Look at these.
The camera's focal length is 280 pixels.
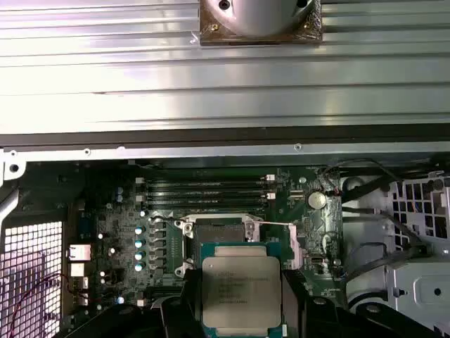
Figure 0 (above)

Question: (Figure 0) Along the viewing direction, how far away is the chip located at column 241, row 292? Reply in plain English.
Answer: The camera sees the chip located at column 241, row 292 at a depth of 0.155m.

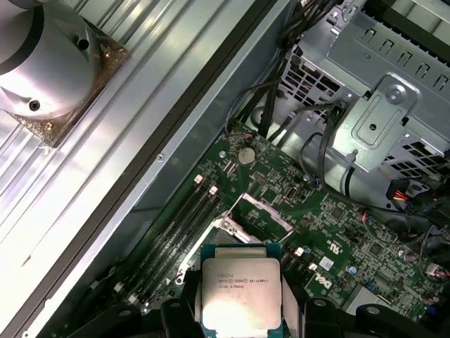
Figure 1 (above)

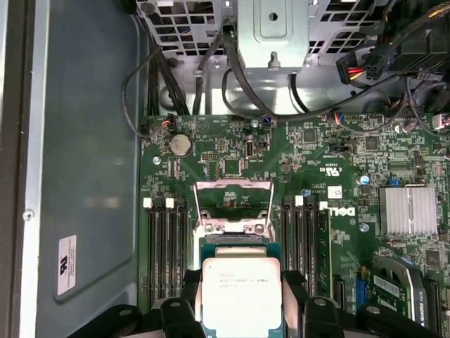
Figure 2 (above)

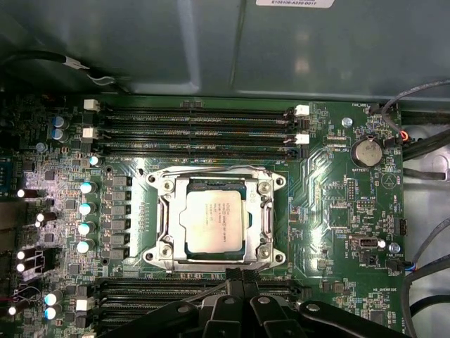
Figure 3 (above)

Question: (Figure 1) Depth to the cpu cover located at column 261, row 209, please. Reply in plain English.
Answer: In camera coordinates, the cpu cover located at column 261, row 209 has a depth of 0.320m.

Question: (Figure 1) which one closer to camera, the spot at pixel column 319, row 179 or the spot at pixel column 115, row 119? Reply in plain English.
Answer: Looking at the spot at pixel column 319, row 179 and the spot at pixel column 115, row 119, what sits nearer the lens is the spot at pixel column 319, row 179.

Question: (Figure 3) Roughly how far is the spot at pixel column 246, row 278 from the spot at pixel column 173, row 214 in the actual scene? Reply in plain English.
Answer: The real-world distance between the spot at pixel column 246, row 278 and the spot at pixel column 173, row 214 is approximately 0.073m.

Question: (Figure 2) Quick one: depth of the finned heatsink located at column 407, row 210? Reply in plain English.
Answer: The z-distance from the camera to the finned heatsink located at column 407, row 210 is 0.245m.

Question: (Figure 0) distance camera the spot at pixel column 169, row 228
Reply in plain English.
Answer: In camera coordinates, the spot at pixel column 169, row 228 has a depth of 0.323m.

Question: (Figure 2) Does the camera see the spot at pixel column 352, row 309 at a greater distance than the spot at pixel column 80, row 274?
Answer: yes

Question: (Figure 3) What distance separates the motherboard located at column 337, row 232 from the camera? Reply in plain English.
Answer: The depth of the motherboard located at column 337, row 232 is 0.207m.

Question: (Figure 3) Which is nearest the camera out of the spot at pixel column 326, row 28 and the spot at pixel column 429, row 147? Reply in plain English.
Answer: Comparing the spot at pixel column 326, row 28 and the spot at pixel column 429, row 147, the smaller distance from the camera belongs to the spot at pixel column 326, row 28.

